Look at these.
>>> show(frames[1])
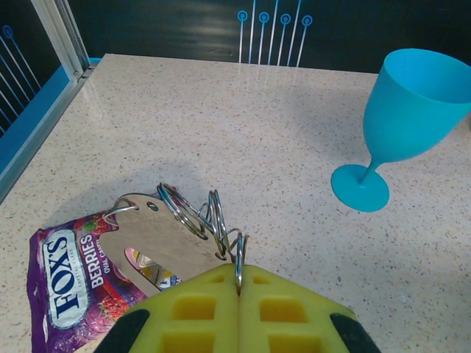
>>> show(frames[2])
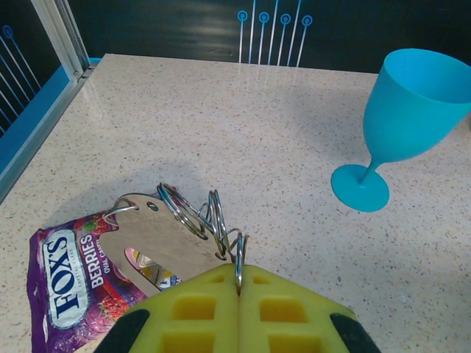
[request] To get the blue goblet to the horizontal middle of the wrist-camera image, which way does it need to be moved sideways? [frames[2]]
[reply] Left.
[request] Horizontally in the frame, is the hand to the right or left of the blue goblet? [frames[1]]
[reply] Left.
